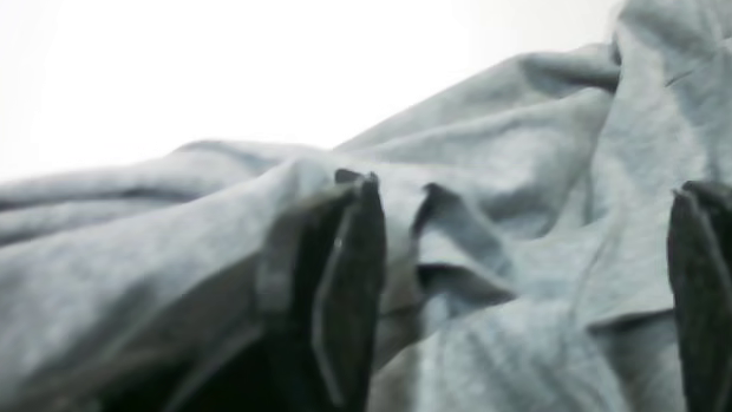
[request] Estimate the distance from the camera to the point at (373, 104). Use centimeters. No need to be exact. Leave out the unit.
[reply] 24
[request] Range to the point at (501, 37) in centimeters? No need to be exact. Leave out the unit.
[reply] 27
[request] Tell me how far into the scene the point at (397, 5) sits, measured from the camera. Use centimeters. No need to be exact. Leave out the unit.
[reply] 26
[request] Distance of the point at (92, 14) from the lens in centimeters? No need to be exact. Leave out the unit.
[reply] 22
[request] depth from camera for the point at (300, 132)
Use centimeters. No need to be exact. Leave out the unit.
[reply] 23
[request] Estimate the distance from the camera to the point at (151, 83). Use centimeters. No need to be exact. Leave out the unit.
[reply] 22
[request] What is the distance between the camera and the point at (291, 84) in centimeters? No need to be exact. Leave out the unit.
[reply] 23
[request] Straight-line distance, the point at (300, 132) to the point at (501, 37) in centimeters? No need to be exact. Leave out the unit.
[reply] 10
